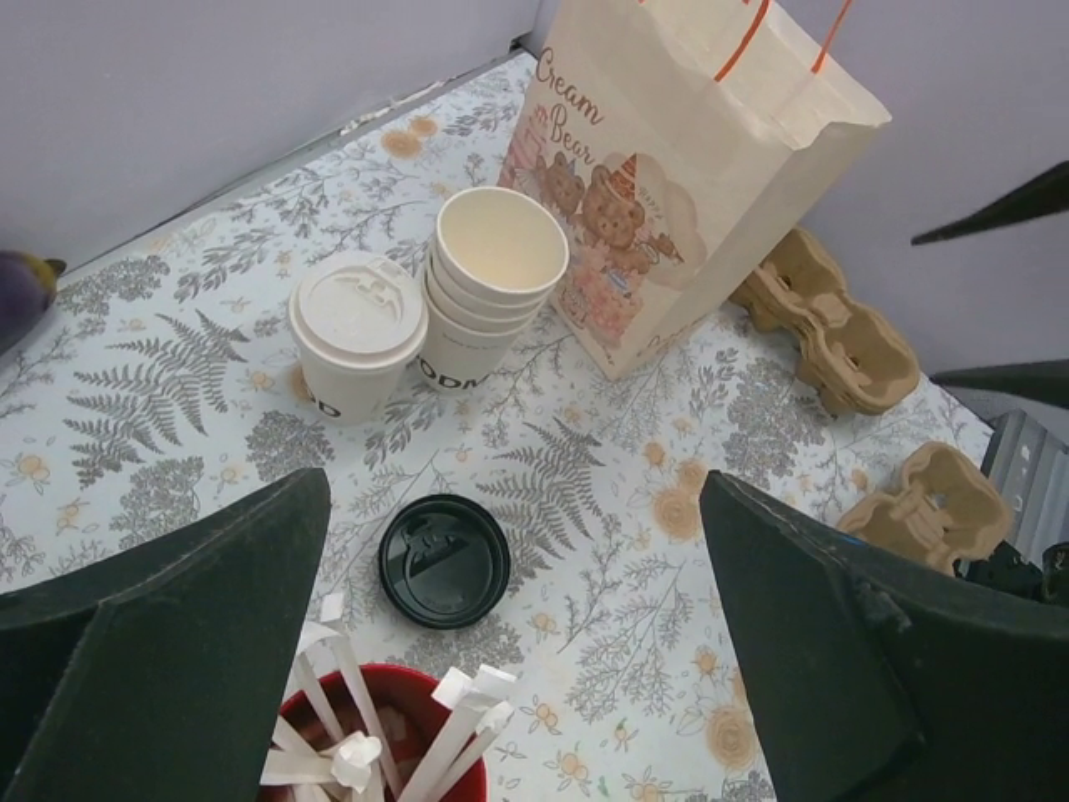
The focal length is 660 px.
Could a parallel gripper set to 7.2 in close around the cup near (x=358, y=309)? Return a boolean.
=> True
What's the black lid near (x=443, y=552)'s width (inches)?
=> Approximately 3.6 in.
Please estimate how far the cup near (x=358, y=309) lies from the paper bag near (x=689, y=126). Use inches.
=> Approximately 9.4 in.
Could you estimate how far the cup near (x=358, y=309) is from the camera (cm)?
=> Approximately 41.6 cm.
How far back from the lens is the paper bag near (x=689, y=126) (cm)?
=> Approximately 41.0 cm.
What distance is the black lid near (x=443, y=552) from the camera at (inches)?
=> Approximately 18.1 in.
